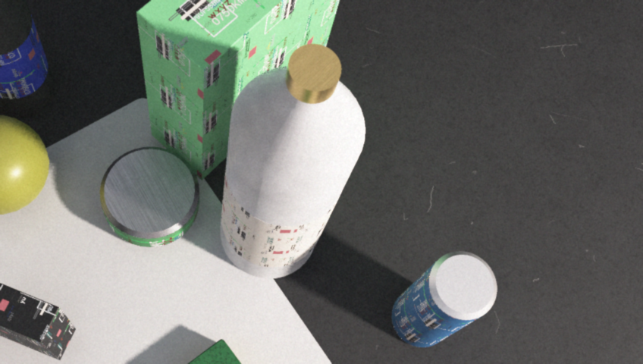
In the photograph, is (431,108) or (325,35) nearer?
(325,35)

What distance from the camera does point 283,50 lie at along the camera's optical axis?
0.664 metres

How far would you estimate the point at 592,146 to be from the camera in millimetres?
822

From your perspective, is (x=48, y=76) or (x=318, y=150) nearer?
(x=318, y=150)

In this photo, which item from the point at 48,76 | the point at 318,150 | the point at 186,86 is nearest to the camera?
the point at 318,150

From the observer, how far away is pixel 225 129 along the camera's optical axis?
692 mm

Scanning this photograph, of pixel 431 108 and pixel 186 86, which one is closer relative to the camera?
pixel 186 86

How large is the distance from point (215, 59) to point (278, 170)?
10.6 cm

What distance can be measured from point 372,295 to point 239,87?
0.749 ft

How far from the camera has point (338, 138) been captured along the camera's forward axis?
19.49 inches

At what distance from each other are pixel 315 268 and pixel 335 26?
256 mm

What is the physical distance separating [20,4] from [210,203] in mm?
235

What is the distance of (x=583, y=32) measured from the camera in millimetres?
870

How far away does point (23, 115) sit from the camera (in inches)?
29.16

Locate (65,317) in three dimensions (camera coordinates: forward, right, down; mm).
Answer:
(632, -200, 106)

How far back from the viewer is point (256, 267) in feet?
2.278

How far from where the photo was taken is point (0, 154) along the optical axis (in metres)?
0.651

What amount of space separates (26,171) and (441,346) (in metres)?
0.387

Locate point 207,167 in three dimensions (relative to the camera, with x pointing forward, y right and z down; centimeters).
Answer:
(73.0, -10.3, -1.3)

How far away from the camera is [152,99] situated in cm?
67.7

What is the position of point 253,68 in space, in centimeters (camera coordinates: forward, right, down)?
(63.6, -5.3, -8.9)

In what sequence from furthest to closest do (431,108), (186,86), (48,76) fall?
(431,108) > (48,76) > (186,86)

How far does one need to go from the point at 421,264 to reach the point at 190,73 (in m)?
0.300
